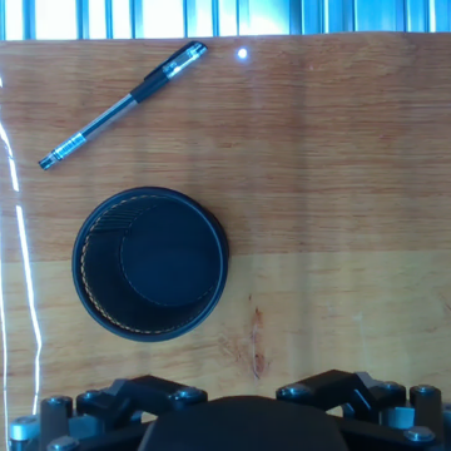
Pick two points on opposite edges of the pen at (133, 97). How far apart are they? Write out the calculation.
Actual size ≈ 14.7 cm
Opposite edges: (43, 169), (201, 43)
Apparent size = √((201 − 43)² + (169 − 43)²) = 202 px
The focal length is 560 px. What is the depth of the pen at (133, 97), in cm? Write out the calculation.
Depth = focal length × actual size / apparent size = 560 × 14.7 / 202 = 40.8 cm
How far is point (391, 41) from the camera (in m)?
0.420
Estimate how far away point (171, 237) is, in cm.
41.7
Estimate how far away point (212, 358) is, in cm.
41.9
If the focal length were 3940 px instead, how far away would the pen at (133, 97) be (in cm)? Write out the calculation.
Depth = focal length × actual size / apparent size = 3940 × 14.7 / 202 = 286.7 cm
